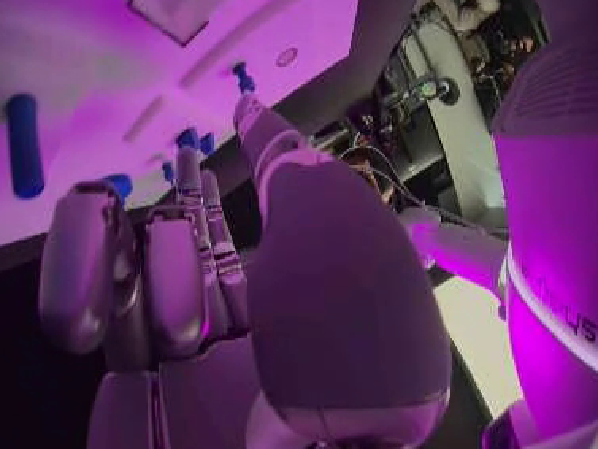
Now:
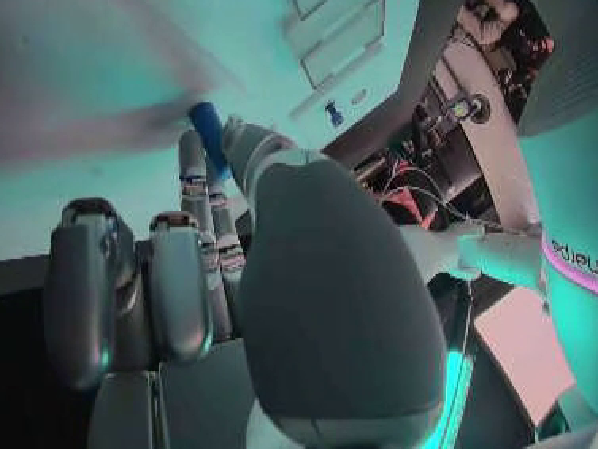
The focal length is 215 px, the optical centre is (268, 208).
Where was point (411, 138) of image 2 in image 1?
[371, 113]
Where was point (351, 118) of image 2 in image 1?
[285, 84]
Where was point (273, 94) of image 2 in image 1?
[141, 58]
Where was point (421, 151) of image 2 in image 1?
[380, 127]
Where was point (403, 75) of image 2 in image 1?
[356, 37]
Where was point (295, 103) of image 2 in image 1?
[185, 67]
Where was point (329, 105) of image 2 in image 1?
[240, 67]
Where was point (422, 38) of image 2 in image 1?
out of view
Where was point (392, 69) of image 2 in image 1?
[337, 25]
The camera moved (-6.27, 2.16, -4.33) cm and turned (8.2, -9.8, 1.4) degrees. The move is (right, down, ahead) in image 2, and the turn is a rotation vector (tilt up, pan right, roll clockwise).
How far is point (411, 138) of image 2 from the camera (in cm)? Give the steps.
Same point in image 1: (371, 113)
Lens distortion: too large to triangulate
Depth ≈ 60.6 cm
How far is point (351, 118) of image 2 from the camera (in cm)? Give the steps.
Same point in image 1: (285, 84)
Lens distortion: too large to triangulate
Depth ≈ 29.3 cm
